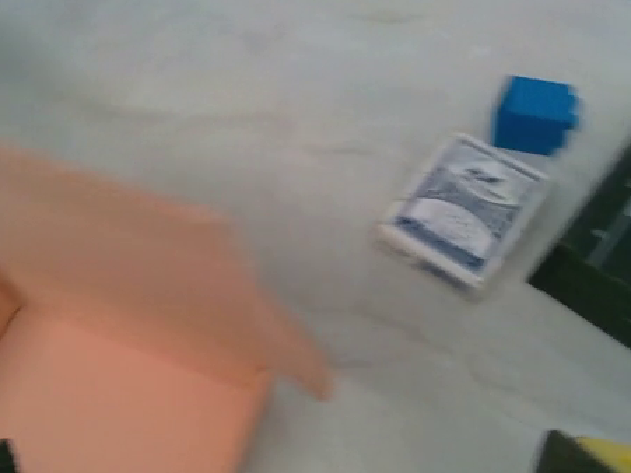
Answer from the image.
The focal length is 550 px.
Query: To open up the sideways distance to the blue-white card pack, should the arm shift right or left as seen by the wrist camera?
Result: Left
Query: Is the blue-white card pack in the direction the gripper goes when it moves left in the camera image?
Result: No
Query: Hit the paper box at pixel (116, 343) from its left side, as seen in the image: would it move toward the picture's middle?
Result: Yes
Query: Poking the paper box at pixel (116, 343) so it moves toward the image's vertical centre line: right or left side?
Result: Left
